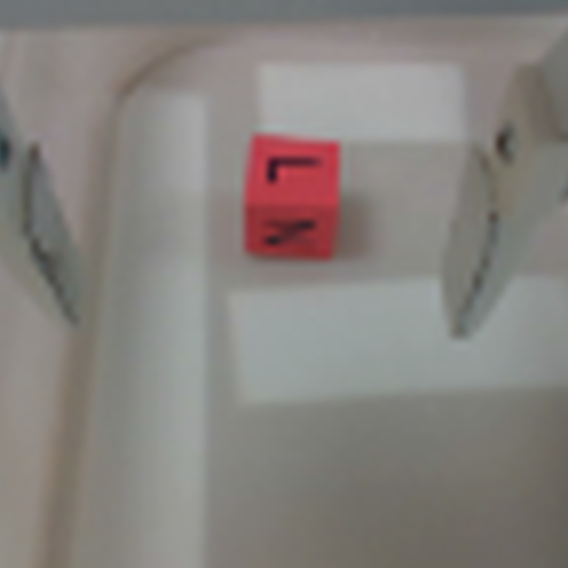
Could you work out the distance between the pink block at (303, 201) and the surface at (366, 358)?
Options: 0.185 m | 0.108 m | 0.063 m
0.063 m
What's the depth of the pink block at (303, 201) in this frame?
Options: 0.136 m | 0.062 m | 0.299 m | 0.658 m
0.299 m
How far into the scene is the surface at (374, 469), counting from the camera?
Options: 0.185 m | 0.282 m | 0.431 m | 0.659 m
0.282 m
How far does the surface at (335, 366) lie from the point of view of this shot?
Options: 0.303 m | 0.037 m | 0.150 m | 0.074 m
0.303 m
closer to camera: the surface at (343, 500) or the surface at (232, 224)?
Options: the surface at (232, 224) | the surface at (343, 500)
the surface at (343, 500)
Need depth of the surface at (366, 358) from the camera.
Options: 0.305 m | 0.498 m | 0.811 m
0.305 m
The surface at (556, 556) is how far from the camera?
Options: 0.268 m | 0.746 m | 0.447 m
0.268 m
